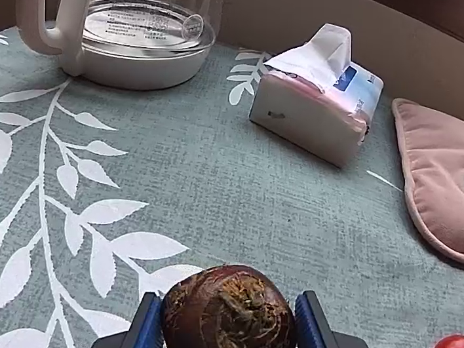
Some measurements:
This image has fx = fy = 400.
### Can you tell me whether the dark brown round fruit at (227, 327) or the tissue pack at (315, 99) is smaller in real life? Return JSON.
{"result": "dark brown round fruit"}

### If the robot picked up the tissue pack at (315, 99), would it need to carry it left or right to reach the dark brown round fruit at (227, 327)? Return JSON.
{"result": "left"}

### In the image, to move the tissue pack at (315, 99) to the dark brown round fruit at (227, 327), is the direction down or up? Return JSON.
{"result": "down"}

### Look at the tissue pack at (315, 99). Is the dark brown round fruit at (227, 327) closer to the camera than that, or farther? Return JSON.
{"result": "closer"}

